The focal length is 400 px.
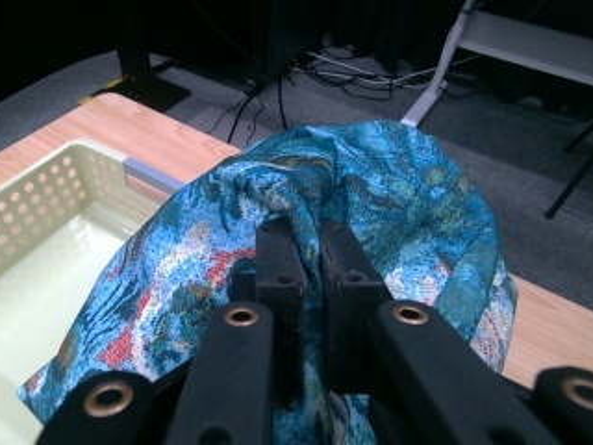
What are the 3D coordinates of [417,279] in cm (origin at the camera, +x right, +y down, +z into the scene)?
(3.7, 1.8, 12.9)

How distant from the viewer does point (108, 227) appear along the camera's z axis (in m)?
0.418

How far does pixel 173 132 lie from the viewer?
0.539m

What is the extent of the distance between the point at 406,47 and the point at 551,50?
0.603 meters

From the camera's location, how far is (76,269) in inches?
14.98

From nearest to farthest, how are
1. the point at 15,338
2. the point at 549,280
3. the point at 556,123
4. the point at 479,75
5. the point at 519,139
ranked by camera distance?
the point at 15,338
the point at 549,280
the point at 519,139
the point at 556,123
the point at 479,75

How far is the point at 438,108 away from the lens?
1886mm

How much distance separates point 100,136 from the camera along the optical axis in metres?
0.518

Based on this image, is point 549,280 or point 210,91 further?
point 210,91

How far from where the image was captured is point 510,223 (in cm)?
144.9

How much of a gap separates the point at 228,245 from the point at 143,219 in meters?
0.342

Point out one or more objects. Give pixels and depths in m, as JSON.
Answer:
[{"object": "blue patterned cloth", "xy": [390, 199], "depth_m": 0.142}]

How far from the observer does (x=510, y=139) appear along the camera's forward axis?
177.6cm

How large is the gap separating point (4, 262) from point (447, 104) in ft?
6.283

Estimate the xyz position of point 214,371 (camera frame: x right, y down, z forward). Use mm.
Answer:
(-12, 21, 56)

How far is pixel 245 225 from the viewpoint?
0.352 feet

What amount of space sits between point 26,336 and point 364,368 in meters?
0.362

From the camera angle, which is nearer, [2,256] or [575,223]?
[2,256]
